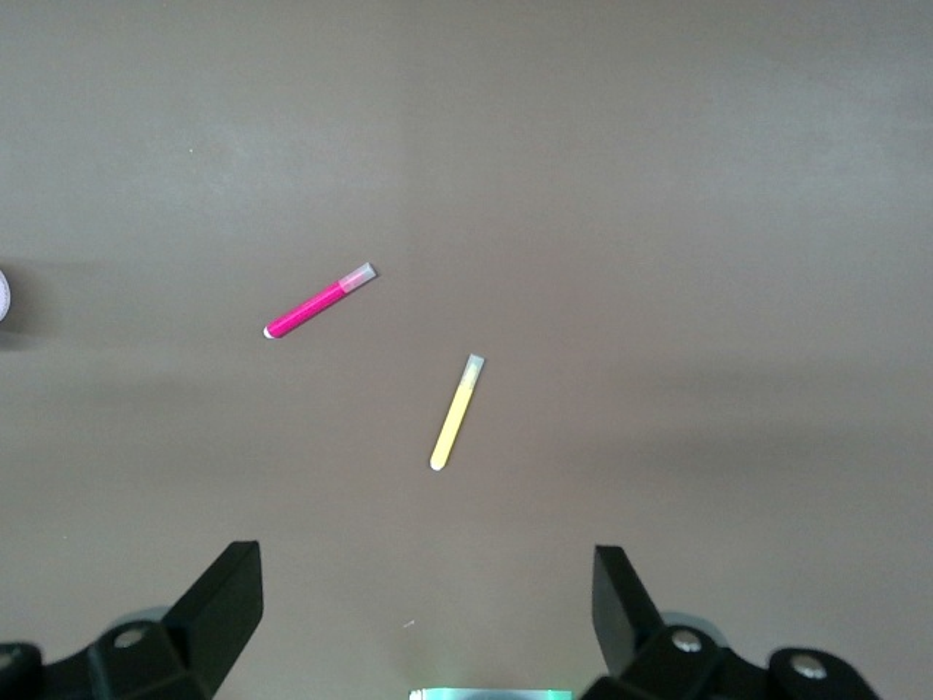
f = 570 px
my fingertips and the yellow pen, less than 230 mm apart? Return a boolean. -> False
